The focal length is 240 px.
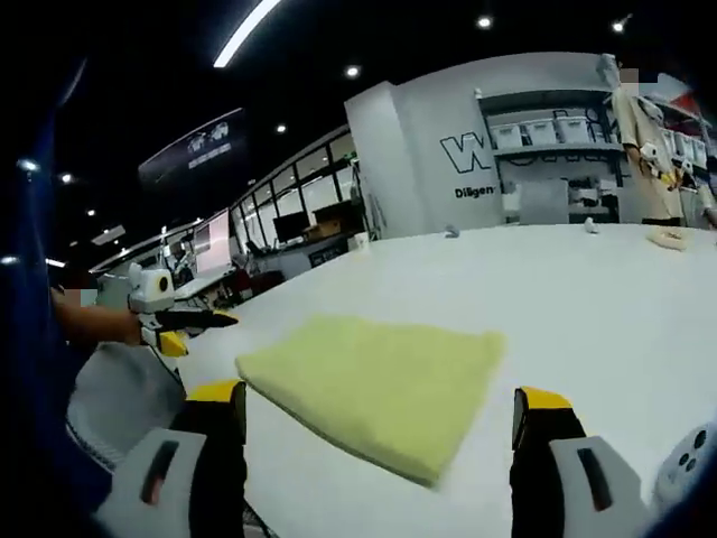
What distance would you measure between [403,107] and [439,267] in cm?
276.7

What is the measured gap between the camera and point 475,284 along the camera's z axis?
1.103ft

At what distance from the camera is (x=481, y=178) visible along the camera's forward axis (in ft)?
7.233

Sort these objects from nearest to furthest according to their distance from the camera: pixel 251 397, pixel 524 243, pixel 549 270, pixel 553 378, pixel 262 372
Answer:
pixel 553 378
pixel 251 397
pixel 262 372
pixel 549 270
pixel 524 243

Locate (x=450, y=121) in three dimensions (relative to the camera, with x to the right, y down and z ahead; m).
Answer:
(0.877, -1.767, 2.083)

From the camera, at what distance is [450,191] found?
96.07 inches

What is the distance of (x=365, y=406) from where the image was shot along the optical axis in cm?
18.0

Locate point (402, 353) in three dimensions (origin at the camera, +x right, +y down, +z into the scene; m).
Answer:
(0.032, 0.074, 0.232)

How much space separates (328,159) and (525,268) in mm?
3413

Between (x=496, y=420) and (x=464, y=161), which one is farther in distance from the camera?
(x=464, y=161)

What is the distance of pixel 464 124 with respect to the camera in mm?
2024

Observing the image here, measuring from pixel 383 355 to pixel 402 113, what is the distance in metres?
2.951

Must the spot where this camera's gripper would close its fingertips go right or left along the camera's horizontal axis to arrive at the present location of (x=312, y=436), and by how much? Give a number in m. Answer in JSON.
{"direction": "left", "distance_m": 0.059}

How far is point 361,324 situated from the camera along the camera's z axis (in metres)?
0.289

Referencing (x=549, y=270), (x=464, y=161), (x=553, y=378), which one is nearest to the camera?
(x=553, y=378)

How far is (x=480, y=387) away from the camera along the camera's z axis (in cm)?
17.7

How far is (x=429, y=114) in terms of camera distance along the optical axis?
2161 millimetres

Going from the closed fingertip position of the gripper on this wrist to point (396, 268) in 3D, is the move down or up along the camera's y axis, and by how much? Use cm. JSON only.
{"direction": "up", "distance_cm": 7.9}

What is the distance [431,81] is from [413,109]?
0.444m

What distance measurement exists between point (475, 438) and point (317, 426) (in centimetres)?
12.5

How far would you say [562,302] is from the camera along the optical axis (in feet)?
0.821

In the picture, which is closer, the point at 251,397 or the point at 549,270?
the point at 251,397

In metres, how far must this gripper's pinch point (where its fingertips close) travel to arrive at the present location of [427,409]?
0.070

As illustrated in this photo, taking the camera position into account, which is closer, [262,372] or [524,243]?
[262,372]

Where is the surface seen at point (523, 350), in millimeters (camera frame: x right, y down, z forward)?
(156, 71, 200)

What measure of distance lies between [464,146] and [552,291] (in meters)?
2.485

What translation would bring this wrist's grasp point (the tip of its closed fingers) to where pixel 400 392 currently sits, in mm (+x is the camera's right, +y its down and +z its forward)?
(14, 41, 60)
